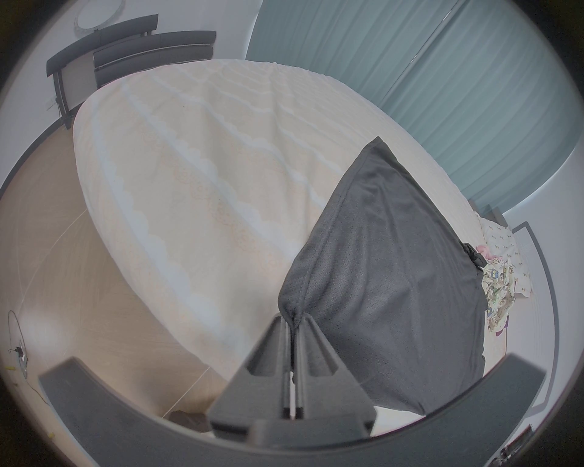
Question: How much further away from here is the spot at pixel (398, 217) than the spot at pixel (380, 295)?
Answer: 6.8 cm farther.

Question: How much further away from here is the spot at pixel (306, 128) than the spot at pixel (270, 229)?
Answer: 11.0 cm farther.

Question: How much further away from here is the spot at pixel (212, 118) than the spot at pixel (286, 207)?
Answer: 2.5 cm farther.

Question: camera to the spot at pixel (270, 295) distance pls
Answer: The depth is 10.6 cm.

